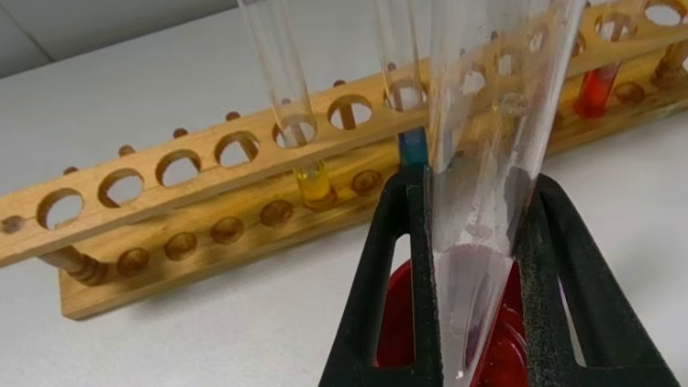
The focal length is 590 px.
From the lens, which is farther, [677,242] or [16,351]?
[16,351]

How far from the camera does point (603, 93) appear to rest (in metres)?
0.348

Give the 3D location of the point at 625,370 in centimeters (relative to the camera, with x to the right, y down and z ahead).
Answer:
(3.7, 2.4, 7.4)

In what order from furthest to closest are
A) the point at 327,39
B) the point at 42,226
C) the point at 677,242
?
the point at 327,39 → the point at 677,242 → the point at 42,226

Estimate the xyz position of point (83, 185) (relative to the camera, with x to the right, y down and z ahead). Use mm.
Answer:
(-127, -4, 309)

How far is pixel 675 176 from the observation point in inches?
13.69

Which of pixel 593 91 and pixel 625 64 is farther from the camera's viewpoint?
pixel 625 64

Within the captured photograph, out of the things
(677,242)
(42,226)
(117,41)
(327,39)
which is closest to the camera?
(42,226)

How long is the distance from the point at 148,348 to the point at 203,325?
1.33 inches

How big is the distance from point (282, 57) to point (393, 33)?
0.162 ft

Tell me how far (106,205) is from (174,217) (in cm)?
7.6

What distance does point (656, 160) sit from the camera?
35.5 centimetres

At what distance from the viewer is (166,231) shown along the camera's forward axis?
0.377 m

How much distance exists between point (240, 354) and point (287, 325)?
30 mm

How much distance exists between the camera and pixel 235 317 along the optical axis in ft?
1.167

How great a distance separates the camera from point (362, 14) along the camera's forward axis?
0.462 meters

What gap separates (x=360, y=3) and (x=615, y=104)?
211 mm

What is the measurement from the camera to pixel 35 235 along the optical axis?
0.301m

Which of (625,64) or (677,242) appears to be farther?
(625,64)

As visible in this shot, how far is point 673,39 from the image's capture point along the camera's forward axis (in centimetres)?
29.8

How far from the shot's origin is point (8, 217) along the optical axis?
1.011 ft

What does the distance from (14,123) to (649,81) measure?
453 millimetres

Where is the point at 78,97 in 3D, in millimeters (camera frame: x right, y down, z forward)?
(-194, -71, 467)
